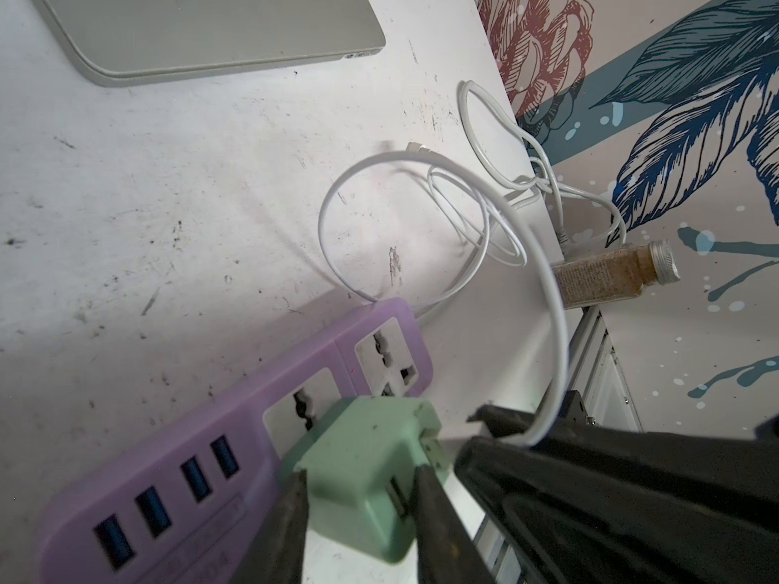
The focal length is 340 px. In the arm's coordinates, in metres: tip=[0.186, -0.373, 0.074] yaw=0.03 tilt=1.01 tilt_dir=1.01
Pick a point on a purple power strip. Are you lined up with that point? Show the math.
Purple power strip: pixel (176, 505)
Going straight down, the gripper lands at: (355, 482)
Gap right in the image ≈ -0.037 m
Gap up in the image ≈ -0.006 m
Image right, in the arm's axes = (cos(yaw), sin(yaw)) = (cos(0.03), sin(0.03)) = (1.000, 0.030)
Image up, in the arm's axes = (-sin(yaw), cos(yaw)) = (-0.030, 1.000)
Move = gap right × image right + gap up × image up = -0.037 × (1.000, 0.030) + (-0.006) × (-0.030, 1.000) = (-0.037, -0.007) m
Target = tip + move = (0.186, -0.373) + (-0.037, -0.007) = (0.149, -0.380) m
Distance to move = √((-0.037)² + (-0.007)²) = 0.038 m
Lined up (within 0.02 m)? 0.038 ≥ 0.02, so no
